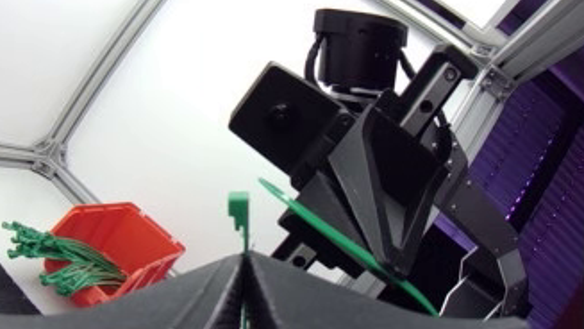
the surface at 486,172 observed depth	2.47m
Distance (the surface at 486,172, the surface at 549,324)	1.14m
the surface at 418,152 depth value	0.18m
lens-to-surface at 509,52 distance	0.64m
deeper object, the surface at 254,45 vs the surface at 549,324	the surface at 549,324
distance the surface at 418,152 to the surface at 254,45	0.72m
